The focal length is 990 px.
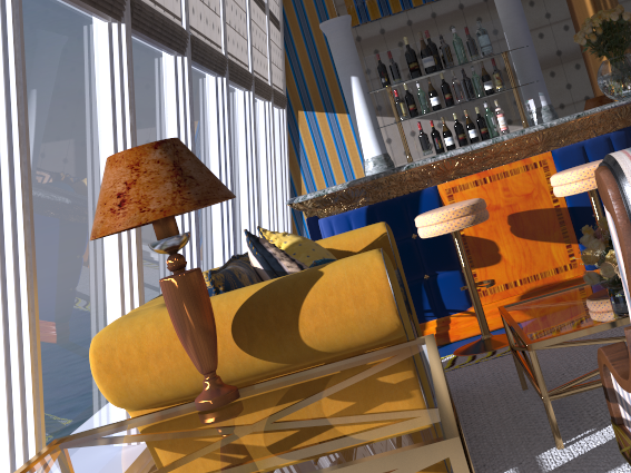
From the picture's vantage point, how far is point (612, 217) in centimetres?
172

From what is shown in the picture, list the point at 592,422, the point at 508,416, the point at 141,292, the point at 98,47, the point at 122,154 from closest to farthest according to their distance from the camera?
1. the point at 122,154
2. the point at 592,422
3. the point at 508,416
4. the point at 98,47
5. the point at 141,292

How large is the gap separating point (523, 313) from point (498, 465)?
61cm

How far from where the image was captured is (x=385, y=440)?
10.4 feet

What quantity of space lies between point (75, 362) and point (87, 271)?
2083mm

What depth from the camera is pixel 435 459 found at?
1877 mm

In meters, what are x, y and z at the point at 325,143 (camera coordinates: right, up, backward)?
(0.12, 1.18, -12.37)

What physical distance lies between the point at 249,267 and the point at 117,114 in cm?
154

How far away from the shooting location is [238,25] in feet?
28.9

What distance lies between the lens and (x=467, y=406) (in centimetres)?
423

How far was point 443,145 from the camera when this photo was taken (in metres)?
7.08

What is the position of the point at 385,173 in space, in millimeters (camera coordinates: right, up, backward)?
(401, 365, -5669)

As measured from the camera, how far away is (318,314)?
299cm

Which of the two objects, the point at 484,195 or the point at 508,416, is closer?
the point at 508,416

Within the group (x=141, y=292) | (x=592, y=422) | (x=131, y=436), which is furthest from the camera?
(x=141, y=292)

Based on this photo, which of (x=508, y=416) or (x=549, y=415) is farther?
(x=508, y=416)

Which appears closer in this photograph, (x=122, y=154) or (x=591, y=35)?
(x=122, y=154)

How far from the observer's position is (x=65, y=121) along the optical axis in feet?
74.5

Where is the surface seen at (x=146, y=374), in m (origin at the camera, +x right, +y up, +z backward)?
(-0.52, -0.43, -3.05)

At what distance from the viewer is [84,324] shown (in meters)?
22.5

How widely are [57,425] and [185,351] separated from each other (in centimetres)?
2010

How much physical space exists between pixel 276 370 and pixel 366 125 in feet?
13.4

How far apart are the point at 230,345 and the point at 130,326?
35cm
